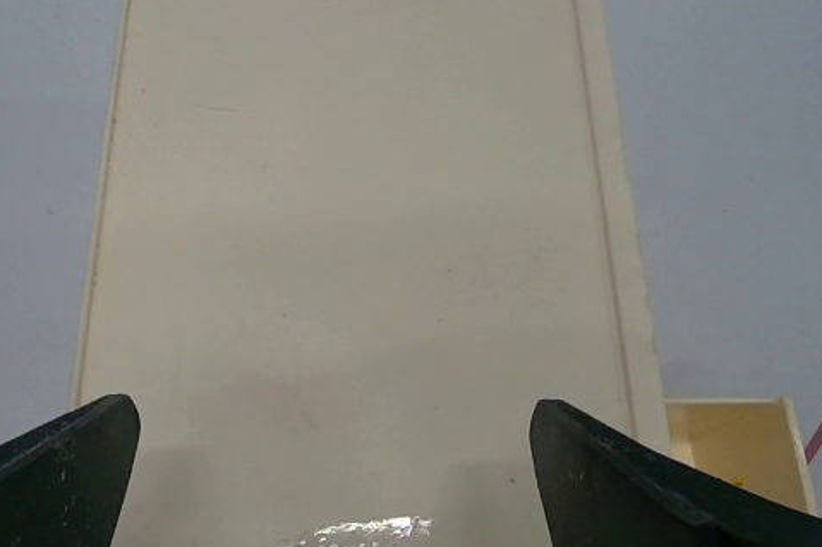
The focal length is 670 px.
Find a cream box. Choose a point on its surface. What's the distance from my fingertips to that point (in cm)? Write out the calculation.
Where the fingertips would meet: pixel (331, 411), depth ≈ 14.9 cm
Cream box: pixel (350, 256), depth ≈ 20.3 cm
Ahead = object depth - fingertip depth = 20.3 - 14.9 = 5.4 cm
Right of the fingertips ≈ 0.4 cm
Down from the fingertips ≈ -4.1 cm
Straight-line distance = sqrt(ahead^2 + right^2 + down^2) = sqrt(5.4^2 + 0.4^2 + (-4.1)^2) = 6.8 cm
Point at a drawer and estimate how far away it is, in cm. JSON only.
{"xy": [735, 446], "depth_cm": 31.9}
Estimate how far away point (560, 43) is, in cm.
23.4
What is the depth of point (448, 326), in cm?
19.8
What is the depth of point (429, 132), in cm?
21.9
